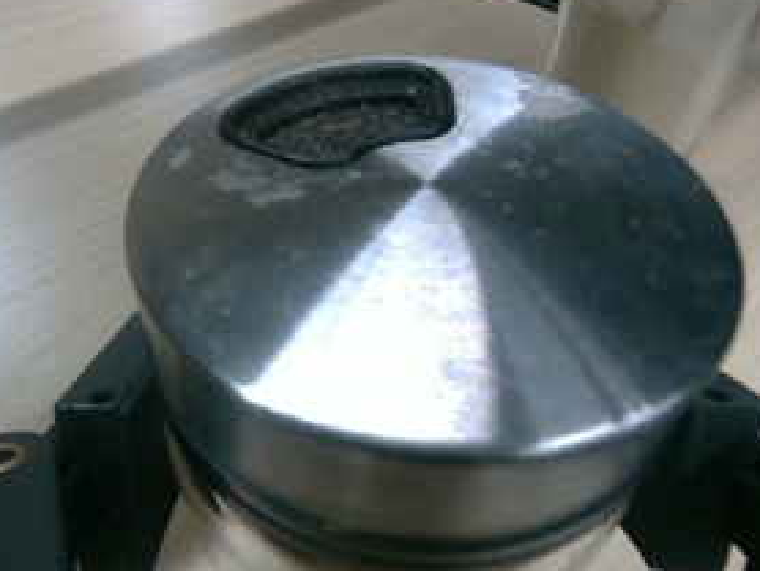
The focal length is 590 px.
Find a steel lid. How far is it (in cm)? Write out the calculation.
Position in the image: (438, 285)
Endpoints: (143, 310), (739, 310)
Size in the image = 739 - 143 = 596 px
Actual size ≈ 5.8 cm
Depth = focal length × actual size / size in the image = 590 × 5.8 / 596 = 5.7 cm
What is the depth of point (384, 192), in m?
0.067
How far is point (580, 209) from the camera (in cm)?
6.6
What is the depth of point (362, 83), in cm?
8.2
